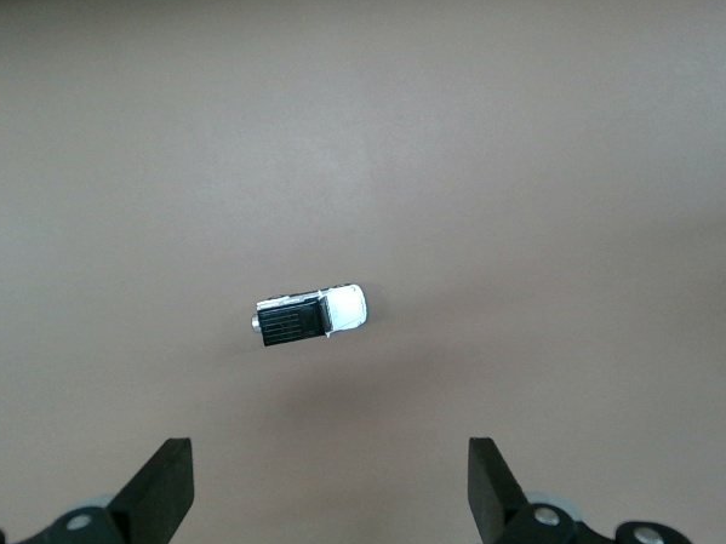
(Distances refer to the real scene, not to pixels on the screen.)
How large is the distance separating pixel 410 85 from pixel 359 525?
55.3cm

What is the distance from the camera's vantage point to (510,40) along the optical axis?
0.552 meters

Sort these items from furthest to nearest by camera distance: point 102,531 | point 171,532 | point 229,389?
1. point 229,389
2. point 171,532
3. point 102,531

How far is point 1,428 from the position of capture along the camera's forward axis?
0.565 m

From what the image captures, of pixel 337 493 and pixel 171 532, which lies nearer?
pixel 171 532

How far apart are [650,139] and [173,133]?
574 millimetres

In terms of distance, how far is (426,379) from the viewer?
590 millimetres

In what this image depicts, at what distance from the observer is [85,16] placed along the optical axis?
52.1 centimetres

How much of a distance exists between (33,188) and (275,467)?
0.441 meters

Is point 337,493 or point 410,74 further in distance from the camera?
point 337,493

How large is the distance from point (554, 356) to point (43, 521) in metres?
0.673

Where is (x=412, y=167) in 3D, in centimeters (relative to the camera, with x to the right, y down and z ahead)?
(5.9, -12.4, 56.1)

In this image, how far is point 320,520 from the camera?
601 mm

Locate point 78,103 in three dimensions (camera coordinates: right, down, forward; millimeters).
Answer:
(-326, -193, 531)

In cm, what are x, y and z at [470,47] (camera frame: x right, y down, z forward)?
(12.7, -26.4, 55.0)

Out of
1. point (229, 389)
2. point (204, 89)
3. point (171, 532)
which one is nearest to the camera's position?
point (171, 532)

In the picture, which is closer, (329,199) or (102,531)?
(102,531)

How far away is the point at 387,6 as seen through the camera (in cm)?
53.9

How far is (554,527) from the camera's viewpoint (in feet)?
0.329

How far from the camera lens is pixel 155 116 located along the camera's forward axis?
53.7cm

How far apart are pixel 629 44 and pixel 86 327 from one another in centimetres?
73.7

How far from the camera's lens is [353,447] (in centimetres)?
59.5

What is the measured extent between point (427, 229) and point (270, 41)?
0.930 feet
